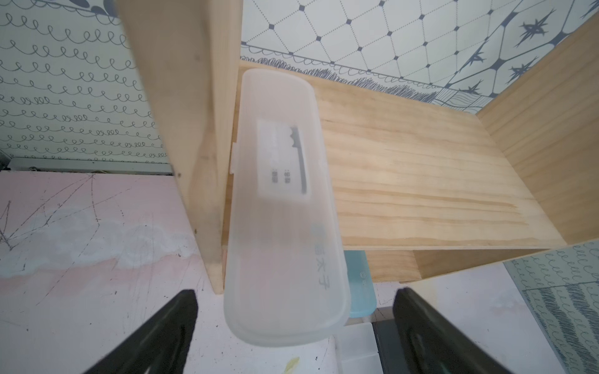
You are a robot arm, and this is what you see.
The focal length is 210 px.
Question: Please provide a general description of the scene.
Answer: A translucent, whitish, elongated case is positioned between two dark gripper fingers, in front of a light wooden structure made of boards. Patterned fabrics or coverings are visible around it, including one with a lattice design, and a pale pinkish surface lies at the lower left. A small part of a bluish object can be seen behind the case.

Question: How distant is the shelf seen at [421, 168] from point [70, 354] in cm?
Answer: around 50 centimetres

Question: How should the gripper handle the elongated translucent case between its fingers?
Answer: It should close evenly on both sides of the case with moderate force, so that the case neither slips nor is squeezed out of shape.

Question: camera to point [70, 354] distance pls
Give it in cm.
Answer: around 28 centimetres

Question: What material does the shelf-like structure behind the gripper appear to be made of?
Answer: Light-coloured wood.

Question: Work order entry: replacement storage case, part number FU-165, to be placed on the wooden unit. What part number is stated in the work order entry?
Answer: FU-165

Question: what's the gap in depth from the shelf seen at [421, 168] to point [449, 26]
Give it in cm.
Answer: around 8 centimetres

